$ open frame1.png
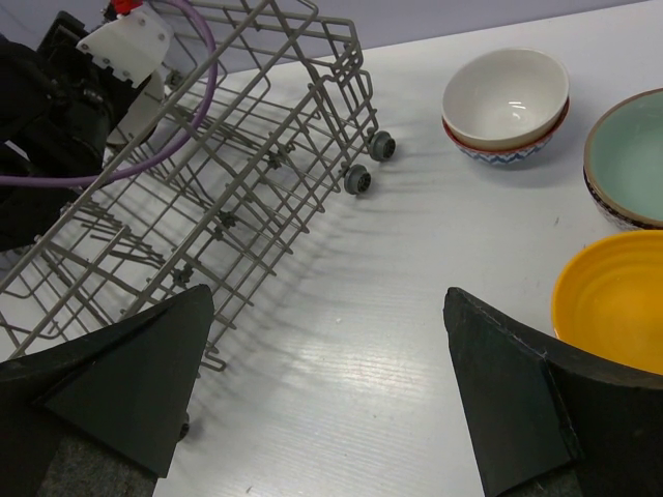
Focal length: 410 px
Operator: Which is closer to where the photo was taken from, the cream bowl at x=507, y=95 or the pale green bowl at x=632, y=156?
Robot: the pale green bowl
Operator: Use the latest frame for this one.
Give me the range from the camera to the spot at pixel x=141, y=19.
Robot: approx. 37.7 centimetres
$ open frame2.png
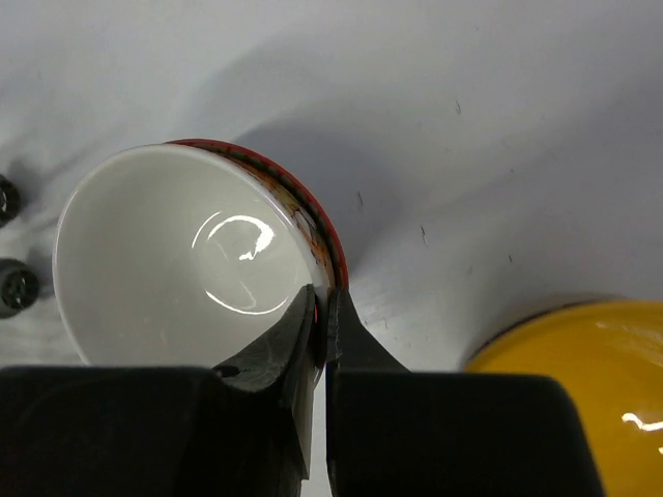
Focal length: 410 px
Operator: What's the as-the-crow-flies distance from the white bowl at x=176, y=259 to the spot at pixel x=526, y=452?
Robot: approx. 18.6 centimetres
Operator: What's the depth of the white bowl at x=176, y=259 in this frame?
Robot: approx. 19.1 centimetres
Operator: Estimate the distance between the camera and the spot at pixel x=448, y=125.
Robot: approx. 18.6 centimetres
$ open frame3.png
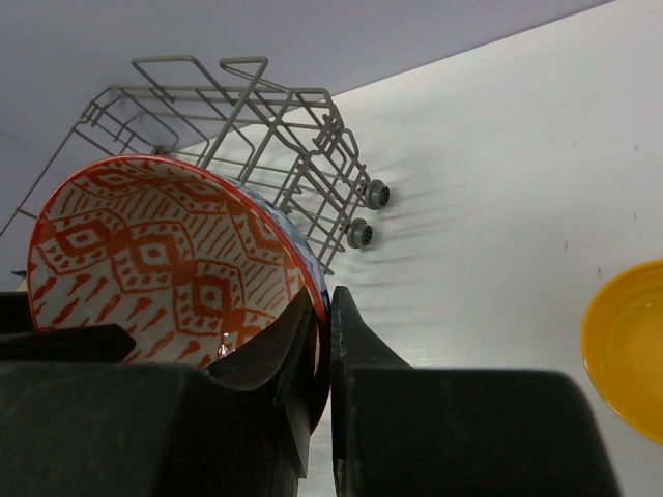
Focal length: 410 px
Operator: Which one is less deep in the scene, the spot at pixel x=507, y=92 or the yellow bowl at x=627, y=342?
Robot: the yellow bowl at x=627, y=342
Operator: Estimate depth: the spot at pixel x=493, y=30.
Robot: approx. 50.7 centimetres
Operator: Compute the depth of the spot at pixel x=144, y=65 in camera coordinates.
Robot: approx. 58.6 centimetres
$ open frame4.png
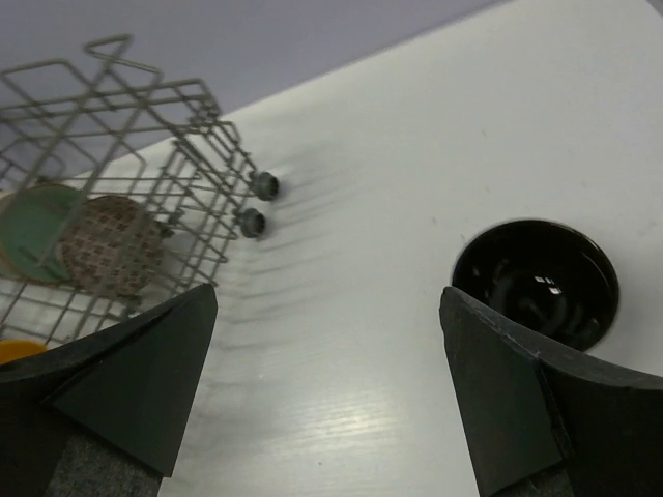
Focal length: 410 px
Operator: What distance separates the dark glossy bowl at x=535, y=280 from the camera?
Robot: approx. 33.6 centimetres
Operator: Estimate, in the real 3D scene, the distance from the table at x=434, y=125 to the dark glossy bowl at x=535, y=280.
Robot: approx. 22.2 centimetres
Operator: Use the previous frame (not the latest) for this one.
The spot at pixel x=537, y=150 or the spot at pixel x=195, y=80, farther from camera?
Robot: the spot at pixel x=195, y=80
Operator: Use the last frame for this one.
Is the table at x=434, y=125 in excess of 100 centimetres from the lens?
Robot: no
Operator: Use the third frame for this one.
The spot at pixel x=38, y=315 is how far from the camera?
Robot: approx. 15.0 centimetres
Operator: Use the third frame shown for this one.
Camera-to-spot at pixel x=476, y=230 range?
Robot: approx. 43.1 centimetres
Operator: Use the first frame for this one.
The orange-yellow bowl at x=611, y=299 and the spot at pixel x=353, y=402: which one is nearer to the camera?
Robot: the orange-yellow bowl at x=611, y=299
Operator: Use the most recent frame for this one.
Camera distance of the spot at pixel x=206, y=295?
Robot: approx. 14.1 centimetres
